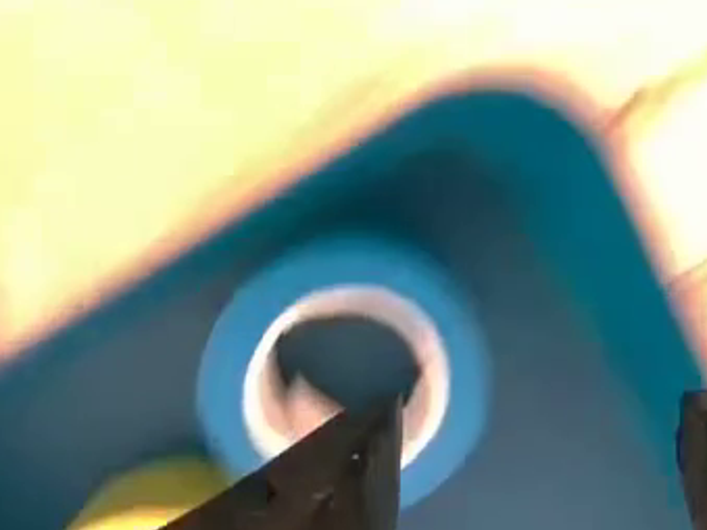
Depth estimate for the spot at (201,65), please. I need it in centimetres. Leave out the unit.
15.5
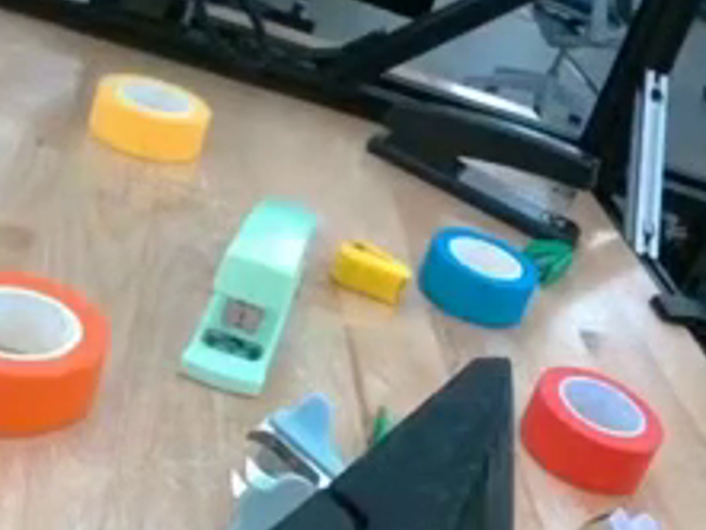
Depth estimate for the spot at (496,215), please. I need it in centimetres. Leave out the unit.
68.2
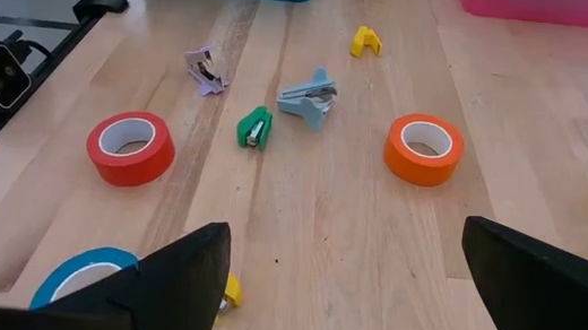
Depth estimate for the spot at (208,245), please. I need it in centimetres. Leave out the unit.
8.7
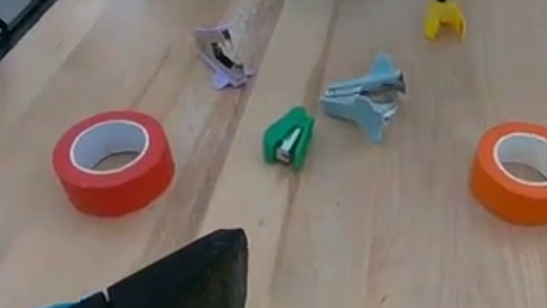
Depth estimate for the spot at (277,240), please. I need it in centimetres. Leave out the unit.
30.5
